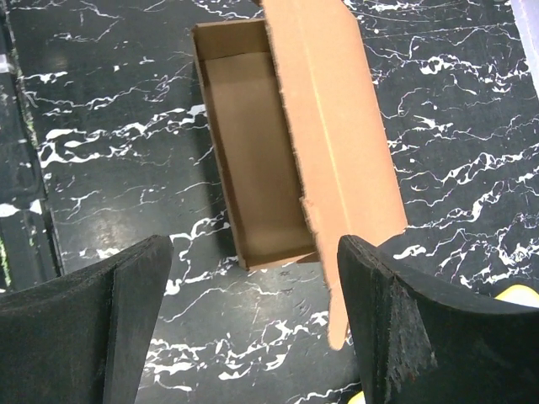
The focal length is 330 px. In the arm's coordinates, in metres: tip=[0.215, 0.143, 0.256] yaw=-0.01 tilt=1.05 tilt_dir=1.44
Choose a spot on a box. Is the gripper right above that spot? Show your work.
Box: pixel (309, 180)
Where the gripper would land: (212, 250)
Error right in the picture: about 0.034 m
Error up in the picture: about 0.034 m
Picture right, in the arm's axes = (cos(yaw), sin(yaw)) = (cos(-0.01), sin(-0.01)) = (1.000, -0.010)
Picture up, in the arm's axes = (-sin(yaw), cos(yaw)) = (0.010, 1.000)
Move = error right * picture right + error up * picture up = 0.034 * (1.000, -0.010) + 0.034 * (0.010, 1.000) = (0.034, 0.034) m
New position = tip + move = (0.215, 0.143) + (0.034, 0.034) = (0.249, 0.177) m
Distance to move = sqrt(0.034^2 + 0.034^2) = 0.048 m
Lined up (within 0.02 m)? 0.048 >= 0.02, so no
